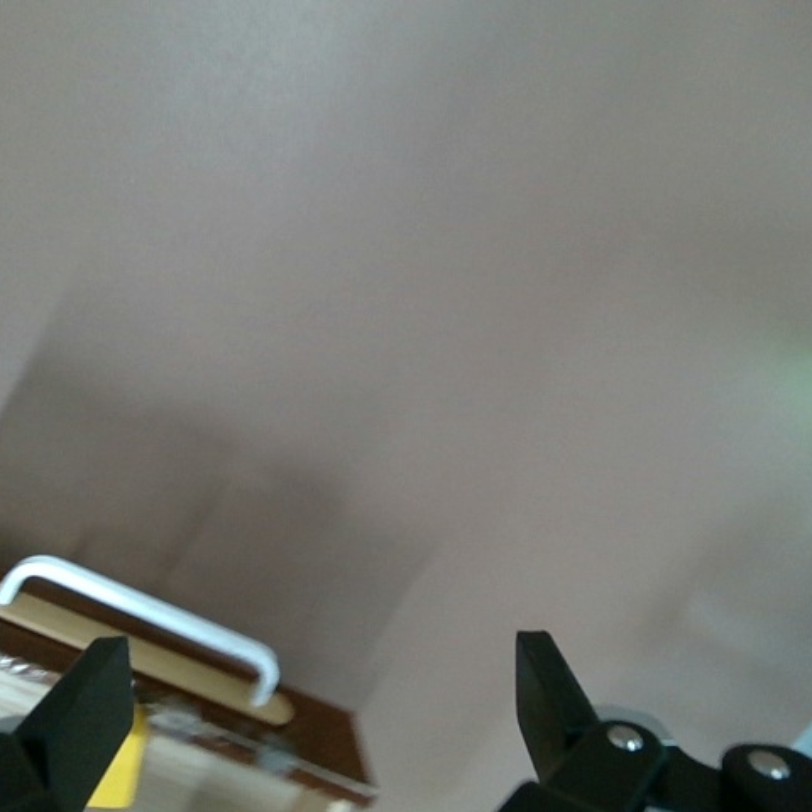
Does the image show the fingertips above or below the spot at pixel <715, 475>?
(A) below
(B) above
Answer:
A
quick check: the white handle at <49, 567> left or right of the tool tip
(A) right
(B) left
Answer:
B
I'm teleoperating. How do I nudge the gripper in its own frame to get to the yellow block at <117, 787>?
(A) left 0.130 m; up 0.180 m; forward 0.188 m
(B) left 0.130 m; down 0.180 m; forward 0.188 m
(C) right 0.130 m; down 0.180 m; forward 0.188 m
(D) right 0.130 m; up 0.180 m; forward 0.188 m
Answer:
B
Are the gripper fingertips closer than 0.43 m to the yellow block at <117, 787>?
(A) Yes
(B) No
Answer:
A
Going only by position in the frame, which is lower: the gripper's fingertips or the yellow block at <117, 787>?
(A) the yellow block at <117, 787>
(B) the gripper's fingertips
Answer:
A
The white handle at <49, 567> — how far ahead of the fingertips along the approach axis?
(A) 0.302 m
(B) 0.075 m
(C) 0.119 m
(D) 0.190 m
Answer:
D
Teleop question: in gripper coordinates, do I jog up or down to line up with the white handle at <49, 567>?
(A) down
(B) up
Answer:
A
